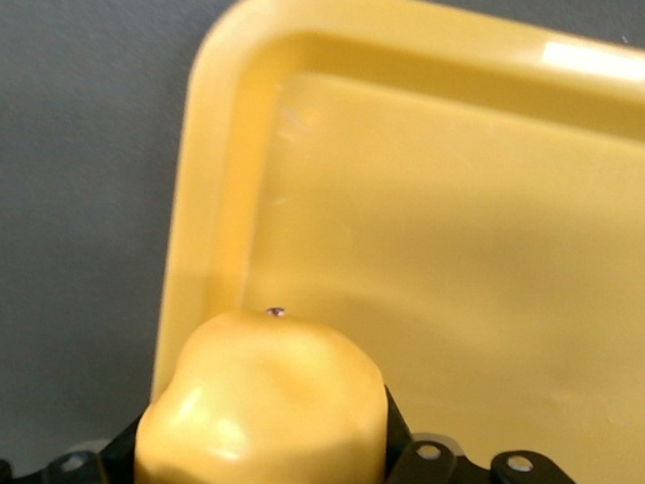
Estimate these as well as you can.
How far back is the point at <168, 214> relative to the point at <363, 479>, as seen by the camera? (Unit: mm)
74

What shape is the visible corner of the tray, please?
Smoothly rounded

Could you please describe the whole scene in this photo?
A smooth, glossy yellow object with a lumpy, rounded form sits between the black fingers of a gripper at the bottom of the view. Behind it is a shallow yellow tray with a raised rim, resting on a dark grey surface.

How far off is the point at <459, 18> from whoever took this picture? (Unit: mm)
147

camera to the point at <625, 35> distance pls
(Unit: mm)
172

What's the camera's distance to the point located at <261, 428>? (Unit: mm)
108

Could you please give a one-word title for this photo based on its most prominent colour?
Yellow

